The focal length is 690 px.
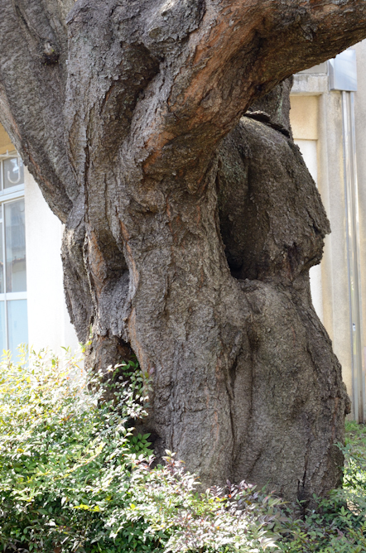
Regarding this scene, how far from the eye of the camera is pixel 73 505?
333 centimetres

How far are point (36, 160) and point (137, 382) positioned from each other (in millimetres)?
1498

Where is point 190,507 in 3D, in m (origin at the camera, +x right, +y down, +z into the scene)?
(0.03, 1.06, 3.16)

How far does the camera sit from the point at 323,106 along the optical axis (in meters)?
7.97

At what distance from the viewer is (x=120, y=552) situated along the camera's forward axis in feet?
11.3

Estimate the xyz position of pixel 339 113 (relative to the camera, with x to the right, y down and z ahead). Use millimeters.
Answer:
(1859, -1938, 8062)

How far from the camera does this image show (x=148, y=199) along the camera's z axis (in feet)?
11.9

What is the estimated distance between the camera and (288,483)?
3805mm

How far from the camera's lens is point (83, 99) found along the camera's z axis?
366 centimetres

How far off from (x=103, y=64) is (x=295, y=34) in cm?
106

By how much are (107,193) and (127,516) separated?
1.66m

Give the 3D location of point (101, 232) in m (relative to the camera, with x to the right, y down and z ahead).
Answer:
(-0.46, -0.25, 3.85)

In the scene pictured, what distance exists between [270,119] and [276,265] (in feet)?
3.26

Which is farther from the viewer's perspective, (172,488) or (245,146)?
(245,146)

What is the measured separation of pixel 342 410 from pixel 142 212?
5.45 ft

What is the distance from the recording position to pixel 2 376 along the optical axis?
4.27m

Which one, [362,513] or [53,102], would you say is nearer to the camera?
[362,513]

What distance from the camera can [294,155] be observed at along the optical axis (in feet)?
14.1

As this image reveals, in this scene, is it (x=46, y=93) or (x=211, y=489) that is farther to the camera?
(x=46, y=93)

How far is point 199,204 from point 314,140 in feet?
15.6

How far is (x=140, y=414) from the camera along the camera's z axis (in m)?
3.63
